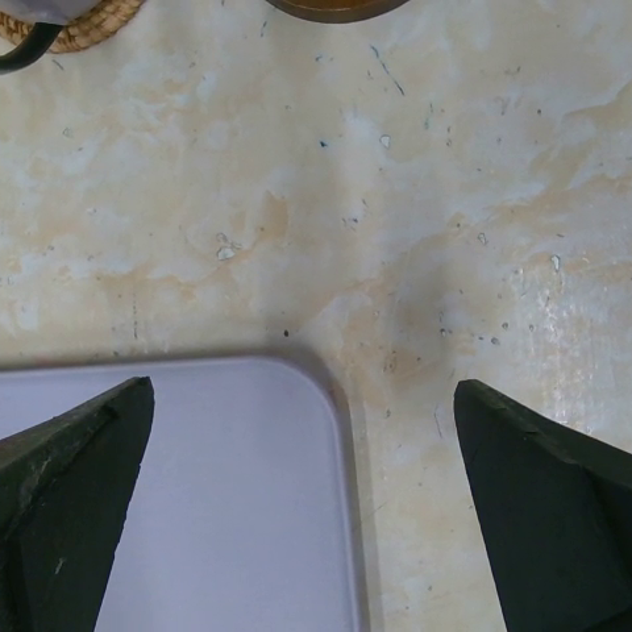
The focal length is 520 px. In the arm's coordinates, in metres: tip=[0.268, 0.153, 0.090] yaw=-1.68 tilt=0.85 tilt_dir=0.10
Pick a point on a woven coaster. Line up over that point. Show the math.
Woven coaster: pixel (104, 20)
Where the gripper would land: (346, 358)
Gap right in the image ≈ -0.108 m
Gap up in the image ≈ 0.147 m
Image right, in the arm's axes = (cos(yaw), sin(yaw)) = (cos(-1.68), sin(-1.68)) = (-0.109, -0.994)
Image up, in the arm's axes = (-sin(yaw), cos(yaw)) = (0.994, -0.109)
Move = gap right × image right + gap up × image up = -0.108 × (-0.109, -0.994) + 0.147 × (0.994, -0.109) = (0.158, 0.091) m
Goal = tip + move = (0.268, 0.153) + (0.158, 0.091) = (0.426, 0.244) m
Length of the move = √(0.158² + 0.091²) = 0.182 m
Lined up before moving (within 0.02 m)? 0.182 ≥ 0.02, so no
